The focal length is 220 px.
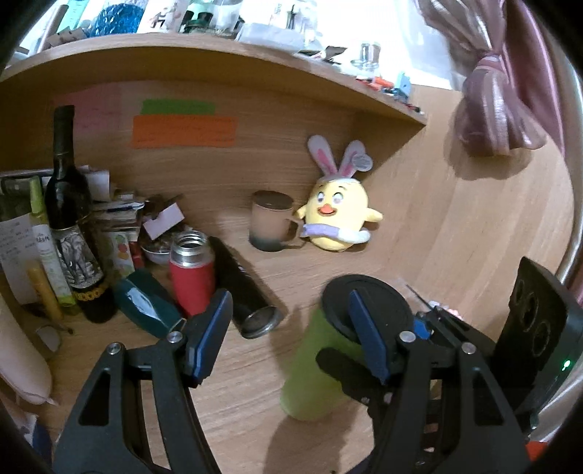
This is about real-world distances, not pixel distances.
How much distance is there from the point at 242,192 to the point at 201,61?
1.076 ft

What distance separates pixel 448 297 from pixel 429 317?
334mm

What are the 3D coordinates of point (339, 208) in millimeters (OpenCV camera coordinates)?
(107, -64, 490)

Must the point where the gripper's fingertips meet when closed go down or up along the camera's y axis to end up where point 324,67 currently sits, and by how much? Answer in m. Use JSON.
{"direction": "up", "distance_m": 0.242}

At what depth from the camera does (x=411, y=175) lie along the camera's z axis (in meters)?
0.439

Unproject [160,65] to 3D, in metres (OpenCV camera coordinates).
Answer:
(-0.162, -0.214, 0.180)

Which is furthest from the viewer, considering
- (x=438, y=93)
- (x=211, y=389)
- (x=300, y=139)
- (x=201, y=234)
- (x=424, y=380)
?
(x=300, y=139)

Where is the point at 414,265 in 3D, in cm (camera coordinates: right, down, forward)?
(28.4, 6.8, 46.0)

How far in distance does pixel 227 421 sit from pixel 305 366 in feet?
0.467

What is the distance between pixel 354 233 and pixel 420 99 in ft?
1.162

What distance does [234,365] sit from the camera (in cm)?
24.7

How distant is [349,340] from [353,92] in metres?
0.325

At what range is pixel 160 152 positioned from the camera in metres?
0.350

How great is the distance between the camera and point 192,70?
0.749 ft

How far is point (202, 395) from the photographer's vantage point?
0.197m

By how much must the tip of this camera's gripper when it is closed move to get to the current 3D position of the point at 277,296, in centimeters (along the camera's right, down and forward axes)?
(-2.4, 7.1, 25.3)

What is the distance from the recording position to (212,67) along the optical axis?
8.62 inches

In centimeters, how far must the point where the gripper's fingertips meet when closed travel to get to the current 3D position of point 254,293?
17.7

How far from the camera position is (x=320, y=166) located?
1.775 feet

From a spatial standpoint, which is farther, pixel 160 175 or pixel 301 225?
pixel 301 225

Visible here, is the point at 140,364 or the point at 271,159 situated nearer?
the point at 140,364

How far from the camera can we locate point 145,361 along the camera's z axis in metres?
0.062

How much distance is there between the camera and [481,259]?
321 millimetres

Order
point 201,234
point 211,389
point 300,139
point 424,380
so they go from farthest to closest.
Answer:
1. point 300,139
2. point 201,234
3. point 211,389
4. point 424,380

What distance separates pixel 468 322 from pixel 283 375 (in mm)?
402

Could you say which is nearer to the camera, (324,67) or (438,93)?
(324,67)

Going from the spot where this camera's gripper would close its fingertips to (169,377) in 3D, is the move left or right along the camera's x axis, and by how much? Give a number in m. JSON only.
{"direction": "left", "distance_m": 0.039}
